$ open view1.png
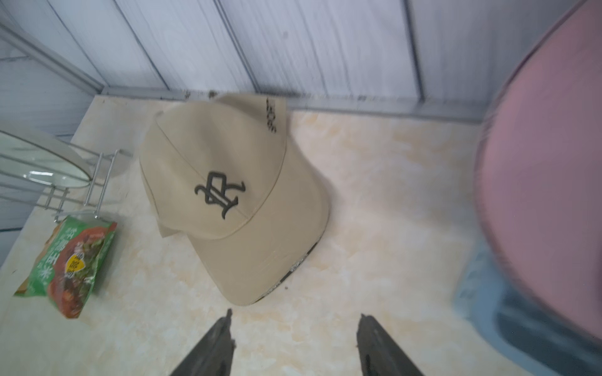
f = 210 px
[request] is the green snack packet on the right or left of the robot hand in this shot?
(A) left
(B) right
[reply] A
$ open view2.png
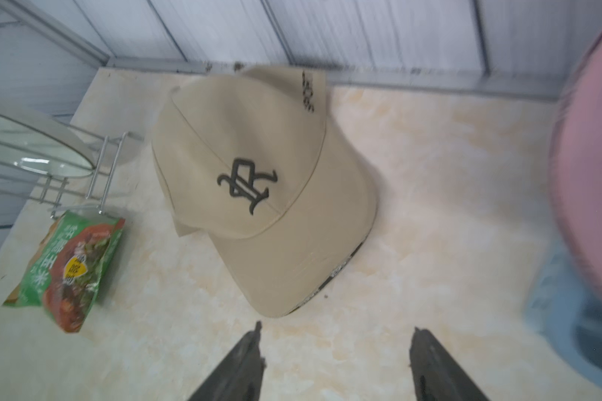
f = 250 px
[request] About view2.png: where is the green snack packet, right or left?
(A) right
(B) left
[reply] B
